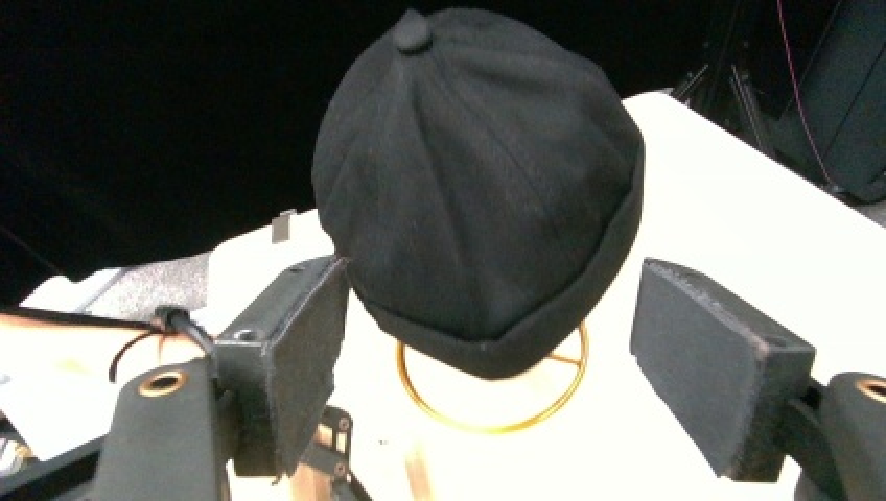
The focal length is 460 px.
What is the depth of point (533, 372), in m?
0.359
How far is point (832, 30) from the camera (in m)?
1.070
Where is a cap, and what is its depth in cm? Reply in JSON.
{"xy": [475, 178], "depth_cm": 17.6}
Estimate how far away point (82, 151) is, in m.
0.998
